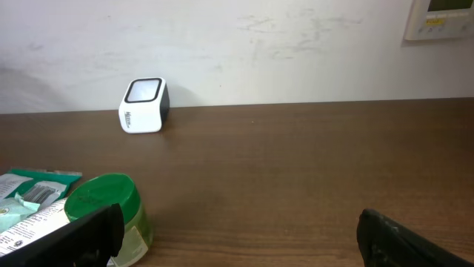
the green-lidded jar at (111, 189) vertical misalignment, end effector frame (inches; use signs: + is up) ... -3.2
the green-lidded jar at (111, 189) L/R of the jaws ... left
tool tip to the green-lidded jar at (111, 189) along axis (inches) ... 4.9
